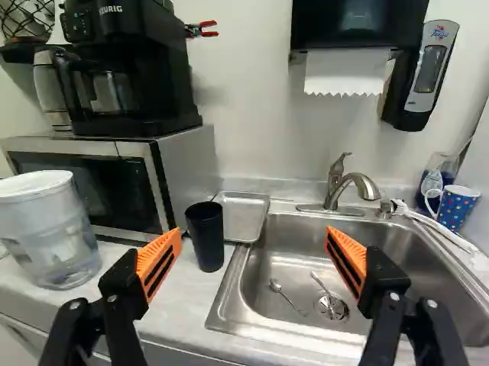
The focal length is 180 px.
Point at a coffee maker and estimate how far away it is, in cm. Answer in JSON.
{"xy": [123, 72], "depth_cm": 48.7}
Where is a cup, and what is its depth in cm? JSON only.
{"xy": [199, 229], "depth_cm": 41.9}
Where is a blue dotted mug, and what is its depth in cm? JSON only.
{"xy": [459, 200], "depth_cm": 54.8}
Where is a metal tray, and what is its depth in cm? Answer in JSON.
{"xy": [245, 209], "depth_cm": 73.7}
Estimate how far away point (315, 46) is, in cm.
43.7
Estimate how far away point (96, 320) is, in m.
0.10
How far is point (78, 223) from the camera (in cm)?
41.1
